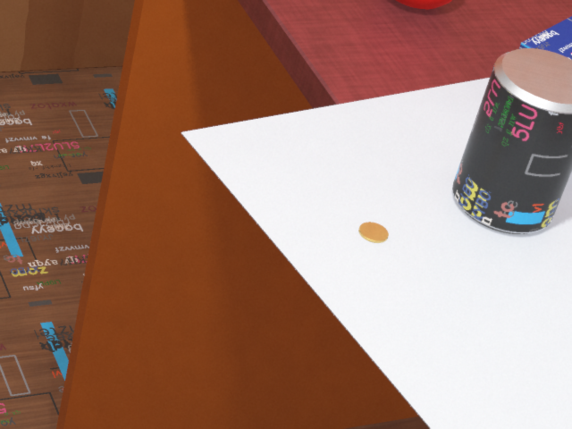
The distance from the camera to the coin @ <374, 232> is 1.07 m.
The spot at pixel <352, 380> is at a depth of 1.99 m.
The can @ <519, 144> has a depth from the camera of 1.05 m.
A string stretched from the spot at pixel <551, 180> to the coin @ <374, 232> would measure 0.13 m.
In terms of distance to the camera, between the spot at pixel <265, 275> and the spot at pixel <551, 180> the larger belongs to the spot at pixel <265, 275>.
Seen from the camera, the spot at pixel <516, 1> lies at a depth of 1.38 m.
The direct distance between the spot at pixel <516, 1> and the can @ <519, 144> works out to 0.35 m.
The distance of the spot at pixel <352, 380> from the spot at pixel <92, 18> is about 0.83 m.
